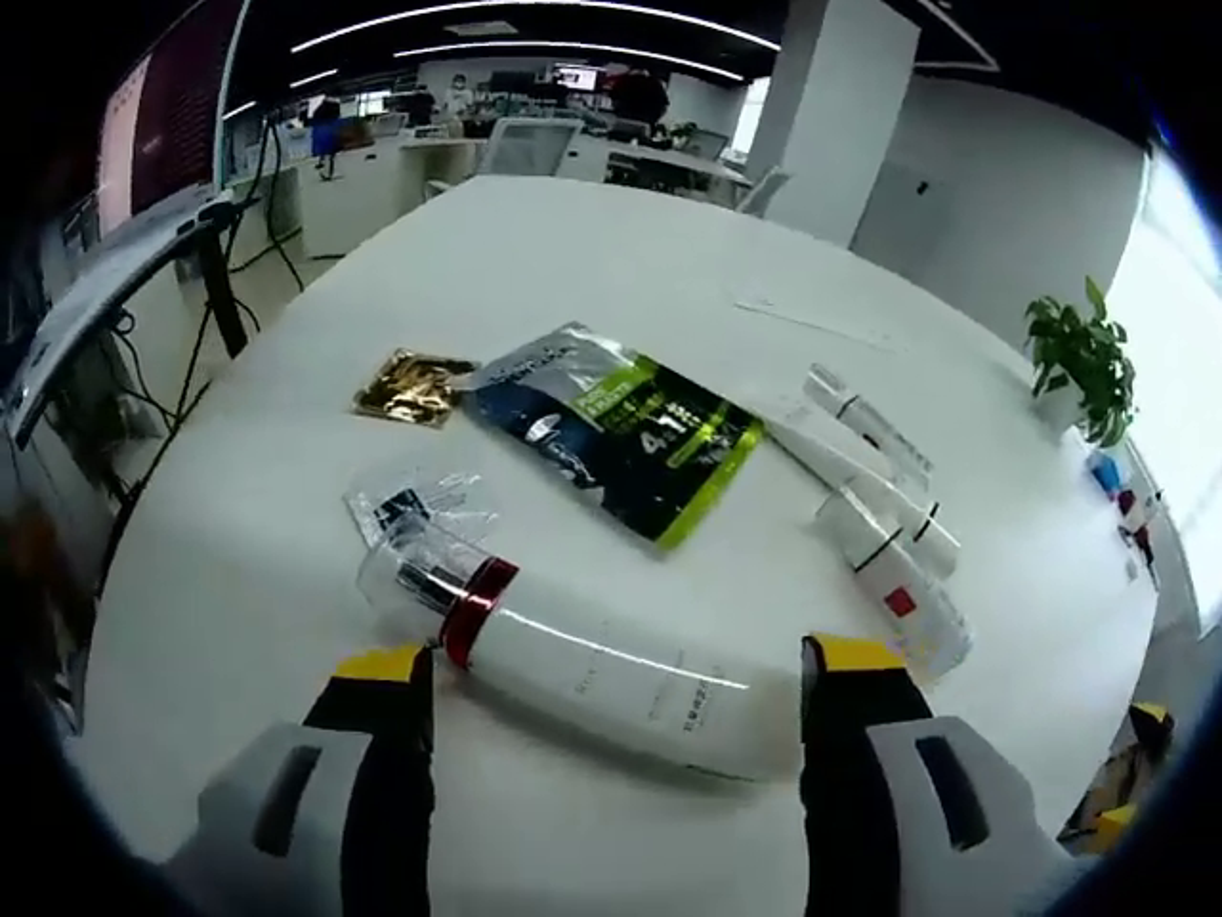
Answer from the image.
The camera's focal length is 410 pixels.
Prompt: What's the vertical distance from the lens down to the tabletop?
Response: 15.7 cm

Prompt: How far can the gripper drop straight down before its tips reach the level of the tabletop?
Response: 3.3 cm

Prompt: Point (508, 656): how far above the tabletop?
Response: 3.5 cm

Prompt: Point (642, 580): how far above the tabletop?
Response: 0.0 cm

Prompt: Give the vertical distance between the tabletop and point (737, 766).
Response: 2.7 cm

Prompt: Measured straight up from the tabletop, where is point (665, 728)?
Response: 3.5 cm

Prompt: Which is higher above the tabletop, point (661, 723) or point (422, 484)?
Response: point (661, 723)

